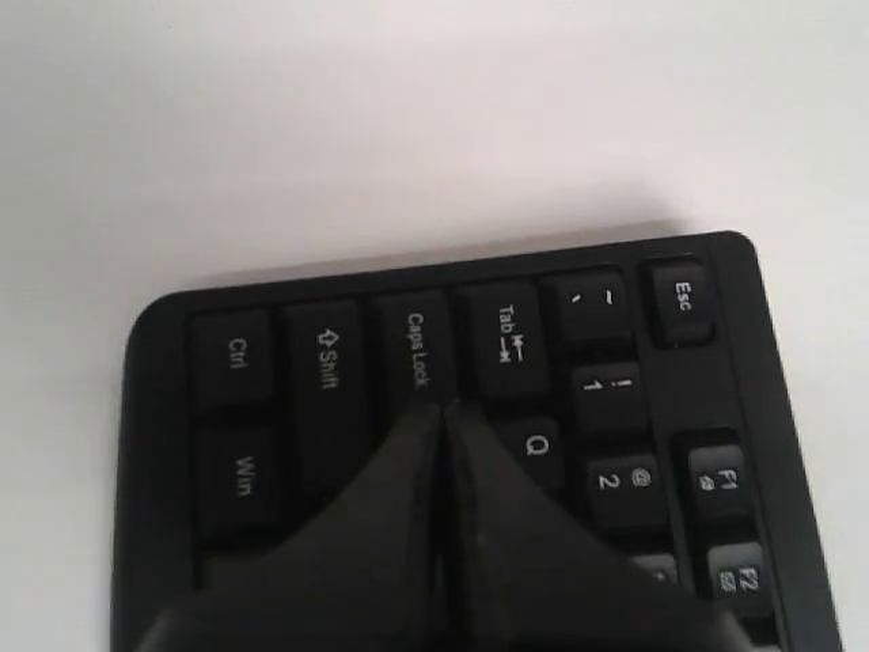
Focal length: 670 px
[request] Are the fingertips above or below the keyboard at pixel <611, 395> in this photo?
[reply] In the photo, the fingertips are below the keyboard at pixel <611, 395>.
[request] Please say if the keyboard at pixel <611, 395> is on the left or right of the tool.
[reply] Right!
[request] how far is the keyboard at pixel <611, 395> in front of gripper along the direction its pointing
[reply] About 2.2 cm, forward only.
